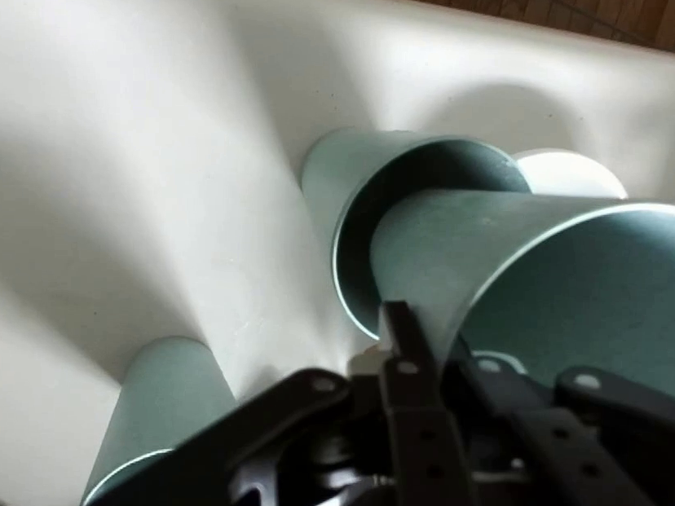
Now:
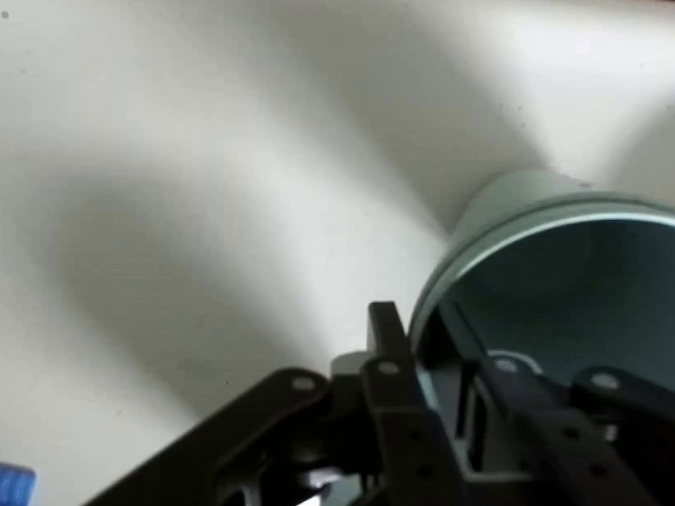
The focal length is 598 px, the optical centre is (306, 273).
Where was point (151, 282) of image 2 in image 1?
[25, 228]
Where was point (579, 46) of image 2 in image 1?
[378, 47]
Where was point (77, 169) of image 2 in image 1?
out of view
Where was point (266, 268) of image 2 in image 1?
[125, 218]
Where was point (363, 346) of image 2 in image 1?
[210, 283]
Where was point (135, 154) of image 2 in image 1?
[7, 120]
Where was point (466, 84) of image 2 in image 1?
[288, 73]
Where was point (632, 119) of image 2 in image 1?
[421, 107]
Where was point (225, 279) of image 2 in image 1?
[90, 226]
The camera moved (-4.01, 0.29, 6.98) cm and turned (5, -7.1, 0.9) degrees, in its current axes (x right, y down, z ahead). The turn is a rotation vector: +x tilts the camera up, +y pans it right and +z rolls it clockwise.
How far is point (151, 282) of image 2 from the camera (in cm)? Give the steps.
Same point in image 1: (25, 228)
Lens distortion: small
With the camera's turn undone = (25, 228) rotated by (-5, 7.1, -0.9) degrees = (111, 285)
Shift in x = 111 - 151 = -40 px
Pixels from centre = 111 - 306 = -195 px
Depth = (focal length · move right - pixels from centre · move ahead) / shift = (598 · (-4.01) - (-195) · 6.98) / (-40) = (-2397.98 - (-1361.1)) / (-40) = -1036.88 / (-40) = 25.9 cm
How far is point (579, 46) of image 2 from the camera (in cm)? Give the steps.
Same point in image 1: (378, 47)
Lens distortion: small
With the camera's turn undone = (378, 47) rotated by (-5, 7.1, -0.9) degrees = (448, 99)
Shift in x = 448 - 579 = -131 px
Pixels from centre = 448 - 306 = 142 px
Depth = (focal length · move right - pixels from centre · move ahead) / shift = (598 · (-4.01) - 142 · 6.98) / (-131) = (-2397.98 - 991.16) / (-131) = -3389.14 / (-131) = 25.9 cm
